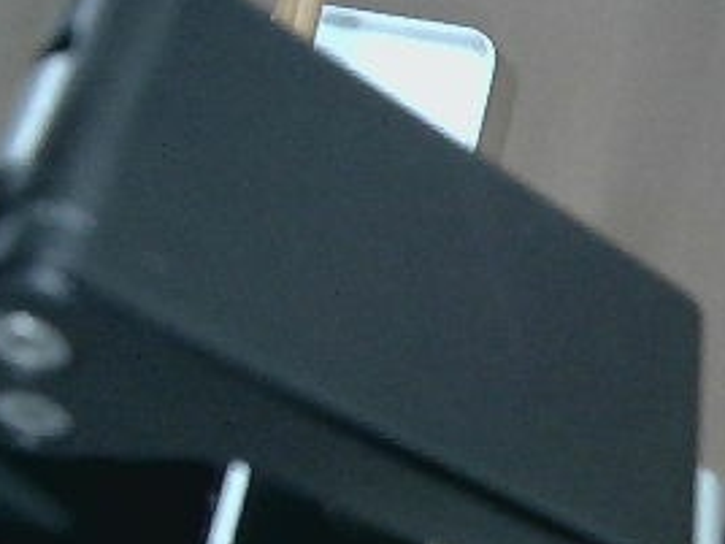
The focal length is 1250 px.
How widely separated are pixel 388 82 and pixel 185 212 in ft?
1.424

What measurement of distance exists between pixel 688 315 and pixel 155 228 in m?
0.062

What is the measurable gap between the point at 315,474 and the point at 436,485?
0.011 m

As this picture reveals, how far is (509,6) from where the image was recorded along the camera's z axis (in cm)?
50.5

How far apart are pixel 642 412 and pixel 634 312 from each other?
0.035ft

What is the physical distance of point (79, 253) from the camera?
0.311 ft

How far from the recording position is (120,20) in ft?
0.343

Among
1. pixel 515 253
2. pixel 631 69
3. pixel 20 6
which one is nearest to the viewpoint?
pixel 515 253

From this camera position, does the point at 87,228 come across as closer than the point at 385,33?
Yes

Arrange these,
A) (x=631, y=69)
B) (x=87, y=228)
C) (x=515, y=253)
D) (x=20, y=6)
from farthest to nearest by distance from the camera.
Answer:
(x=20, y=6), (x=631, y=69), (x=515, y=253), (x=87, y=228)

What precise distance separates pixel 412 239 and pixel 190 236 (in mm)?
22

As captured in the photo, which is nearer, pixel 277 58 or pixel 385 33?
pixel 277 58

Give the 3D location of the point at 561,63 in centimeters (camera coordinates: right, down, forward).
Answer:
(7.9, -8.3, 49.2)

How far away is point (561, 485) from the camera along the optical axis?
0.115 metres

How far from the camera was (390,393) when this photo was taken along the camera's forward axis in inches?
4.23

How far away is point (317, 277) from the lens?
0.106m

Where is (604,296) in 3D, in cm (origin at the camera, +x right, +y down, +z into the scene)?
(2.5, 0.2, 12.6)

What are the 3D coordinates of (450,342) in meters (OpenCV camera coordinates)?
(0.008, 0.006, 0.113)

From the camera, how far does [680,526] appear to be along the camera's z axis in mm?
123

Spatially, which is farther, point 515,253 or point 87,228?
point 515,253

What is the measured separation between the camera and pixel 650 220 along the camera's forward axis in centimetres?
46.7

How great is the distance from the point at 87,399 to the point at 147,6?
0.106ft

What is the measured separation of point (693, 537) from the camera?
0.409ft
